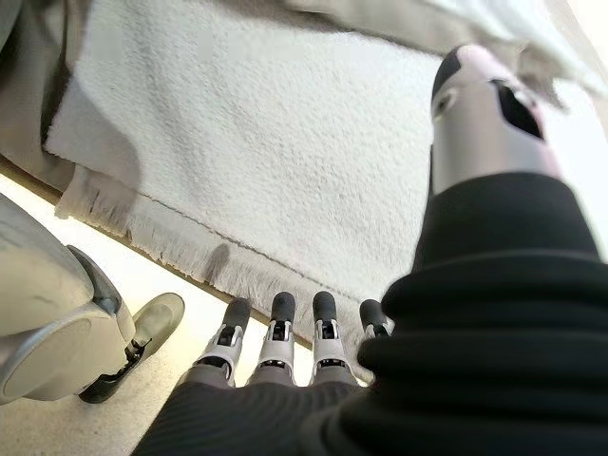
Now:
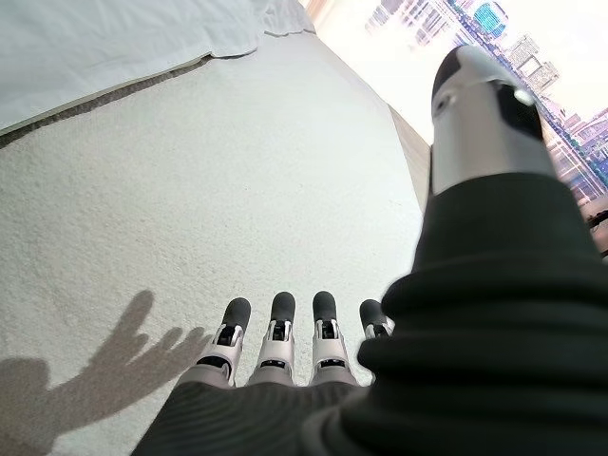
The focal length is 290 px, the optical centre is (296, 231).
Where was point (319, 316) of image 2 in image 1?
on the gripper
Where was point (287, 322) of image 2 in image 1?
on the gripper
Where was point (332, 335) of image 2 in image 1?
on the gripper
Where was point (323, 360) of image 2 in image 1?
on the gripper
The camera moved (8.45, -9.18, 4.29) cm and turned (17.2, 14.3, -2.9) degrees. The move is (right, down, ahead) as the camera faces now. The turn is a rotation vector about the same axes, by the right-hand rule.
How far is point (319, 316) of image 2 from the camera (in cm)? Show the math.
Same point in image 1: it moves with the camera, so can't triangulate
Estimated depth ≈ 13.0 cm
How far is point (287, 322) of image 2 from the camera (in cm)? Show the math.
Same point in image 1: it moves with the camera, so can't triangulate
Estimated depth ≈ 12.2 cm
